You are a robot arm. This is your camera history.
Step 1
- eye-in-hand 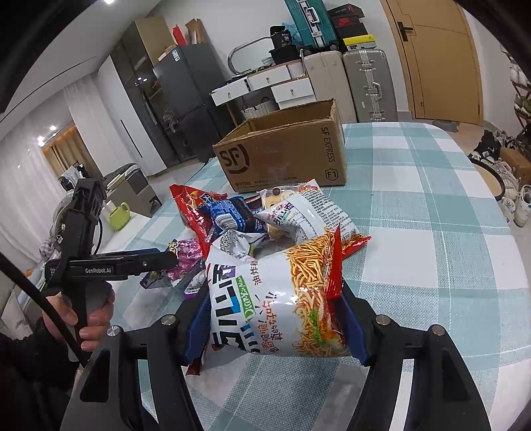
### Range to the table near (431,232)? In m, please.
0.188 m

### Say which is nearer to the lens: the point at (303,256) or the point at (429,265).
the point at (303,256)

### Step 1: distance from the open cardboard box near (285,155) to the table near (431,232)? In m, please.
0.253 m

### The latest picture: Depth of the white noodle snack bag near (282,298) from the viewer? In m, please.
0.086 m

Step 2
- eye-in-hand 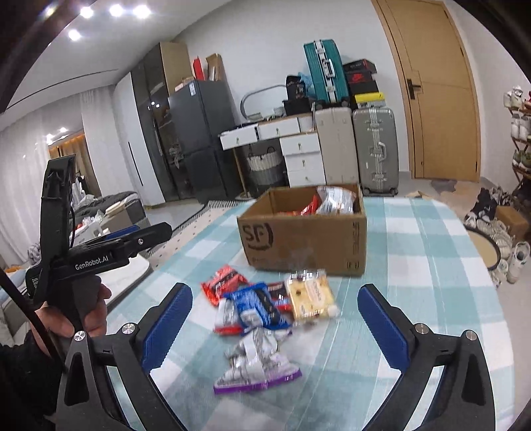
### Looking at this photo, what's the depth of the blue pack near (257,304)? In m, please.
0.270 m

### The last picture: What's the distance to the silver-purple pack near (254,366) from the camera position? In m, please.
0.186 m

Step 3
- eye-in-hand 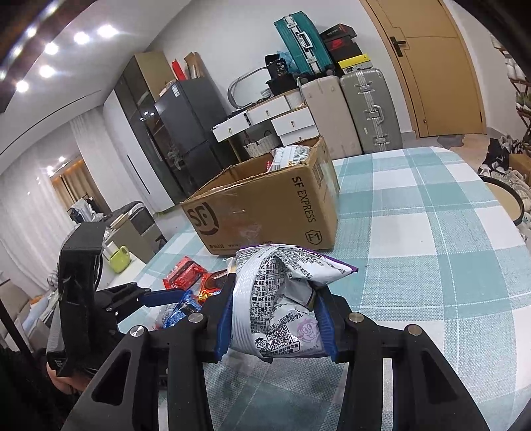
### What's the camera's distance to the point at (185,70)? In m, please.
1.993 m

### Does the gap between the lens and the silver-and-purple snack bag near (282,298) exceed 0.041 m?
yes

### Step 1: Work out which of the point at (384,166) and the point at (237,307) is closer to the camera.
the point at (237,307)

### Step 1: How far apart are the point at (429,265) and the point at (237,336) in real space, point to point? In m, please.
0.196 m

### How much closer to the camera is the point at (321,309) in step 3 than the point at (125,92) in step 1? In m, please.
1.994 m

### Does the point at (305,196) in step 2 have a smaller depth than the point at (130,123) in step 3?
yes

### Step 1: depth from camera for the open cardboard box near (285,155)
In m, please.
0.329 m

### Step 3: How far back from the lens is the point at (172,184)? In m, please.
3.015 m

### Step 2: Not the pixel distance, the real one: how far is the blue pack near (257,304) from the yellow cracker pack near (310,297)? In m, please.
0.080 m

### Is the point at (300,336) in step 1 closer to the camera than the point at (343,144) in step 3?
yes

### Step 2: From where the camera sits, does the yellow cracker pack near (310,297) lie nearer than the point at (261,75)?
yes

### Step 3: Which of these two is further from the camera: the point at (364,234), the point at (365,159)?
the point at (365,159)

